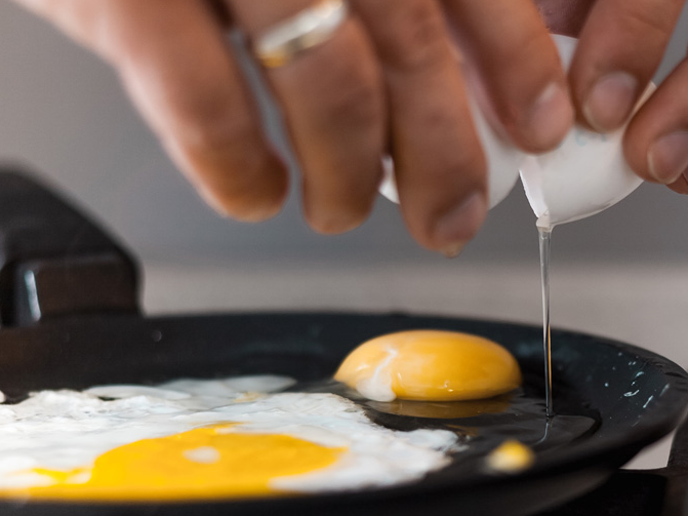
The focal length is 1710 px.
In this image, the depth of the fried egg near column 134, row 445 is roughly 35.8 centimetres.
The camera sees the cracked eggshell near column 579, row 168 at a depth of 36.1 centimetres.
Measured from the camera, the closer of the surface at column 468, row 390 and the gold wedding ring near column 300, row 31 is the gold wedding ring near column 300, row 31.
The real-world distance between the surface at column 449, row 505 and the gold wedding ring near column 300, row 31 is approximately 8.6 centimetres.
